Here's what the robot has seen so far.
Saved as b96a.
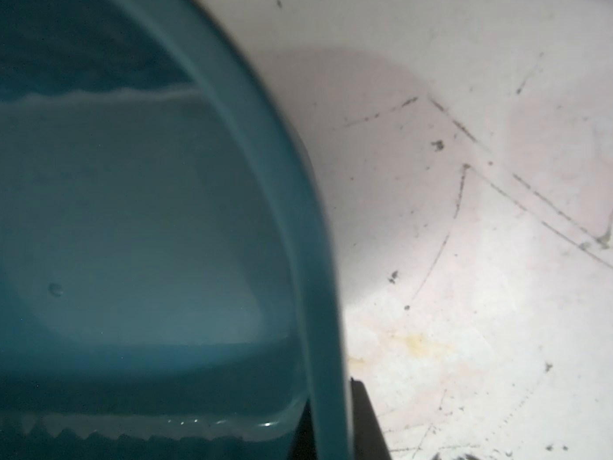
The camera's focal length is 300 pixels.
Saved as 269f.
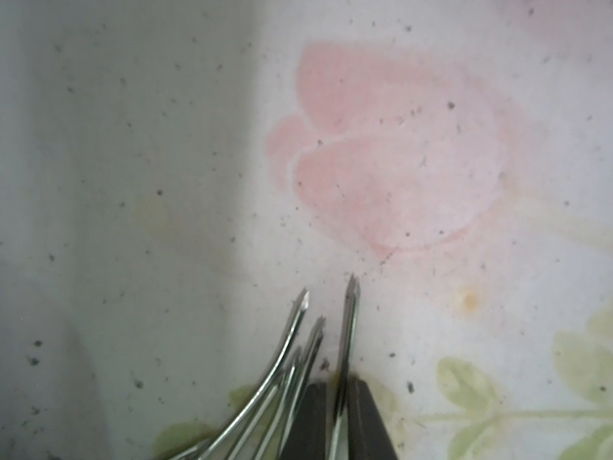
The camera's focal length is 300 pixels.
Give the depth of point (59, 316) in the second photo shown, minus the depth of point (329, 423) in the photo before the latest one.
36 millimetres

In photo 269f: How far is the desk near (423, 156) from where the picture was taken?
81 millimetres

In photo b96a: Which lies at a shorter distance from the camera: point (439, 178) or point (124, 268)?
point (439, 178)

